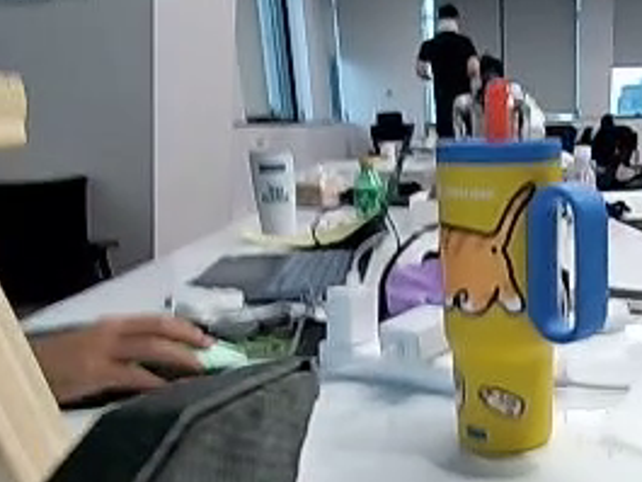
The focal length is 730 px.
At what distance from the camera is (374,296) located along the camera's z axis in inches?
26.80

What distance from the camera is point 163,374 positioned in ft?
2.191

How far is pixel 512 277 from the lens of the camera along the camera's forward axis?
44.4cm

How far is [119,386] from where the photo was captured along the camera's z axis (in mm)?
649

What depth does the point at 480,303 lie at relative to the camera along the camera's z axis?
17.94 inches
